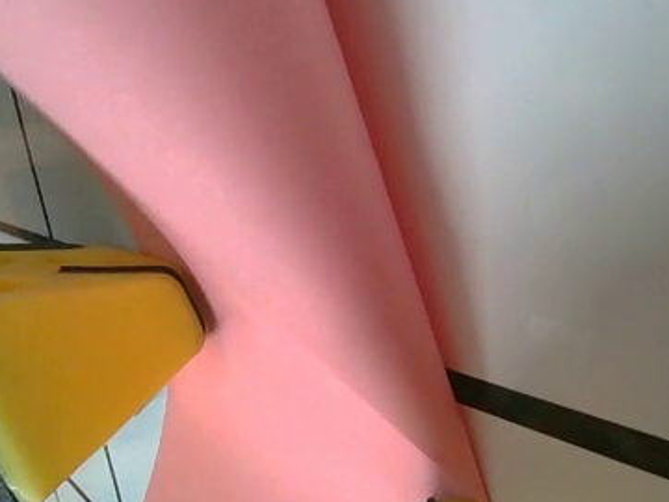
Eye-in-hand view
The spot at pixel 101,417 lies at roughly 12cm from the camera.
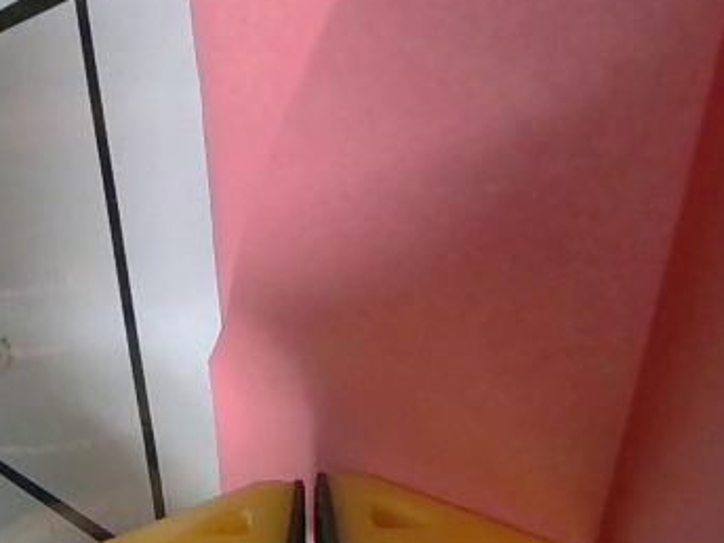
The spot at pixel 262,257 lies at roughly 10cm from the camera.
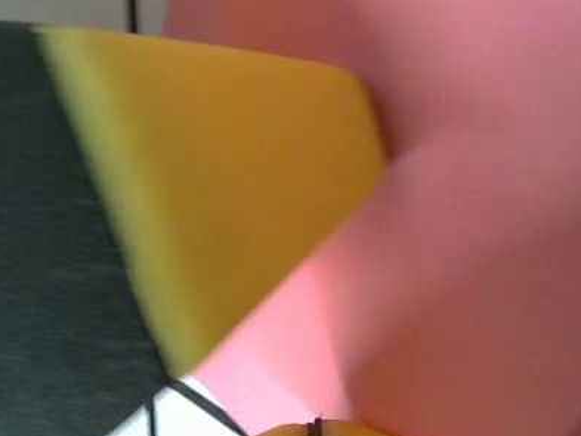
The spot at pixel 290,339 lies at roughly 10cm from the camera.
